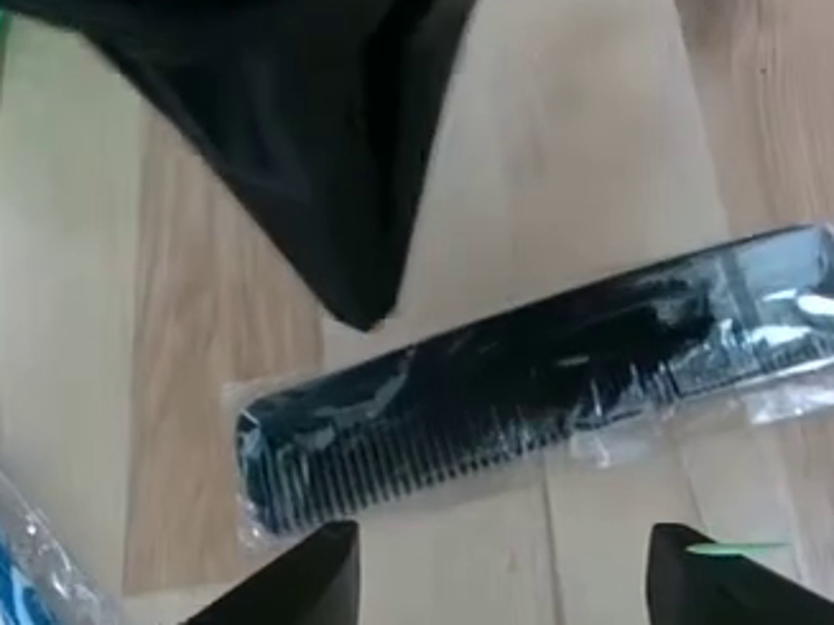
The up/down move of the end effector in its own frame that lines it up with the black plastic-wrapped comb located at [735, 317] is 1.7 centimetres up.
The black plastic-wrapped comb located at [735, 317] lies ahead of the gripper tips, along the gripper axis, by 6.3 centimetres.
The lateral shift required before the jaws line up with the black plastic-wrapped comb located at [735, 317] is 5.0 centimetres right.
